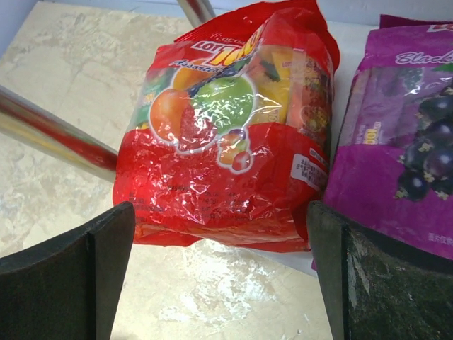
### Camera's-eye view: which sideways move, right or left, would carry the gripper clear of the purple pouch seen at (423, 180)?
left

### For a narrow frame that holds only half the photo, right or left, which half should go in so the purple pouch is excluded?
left

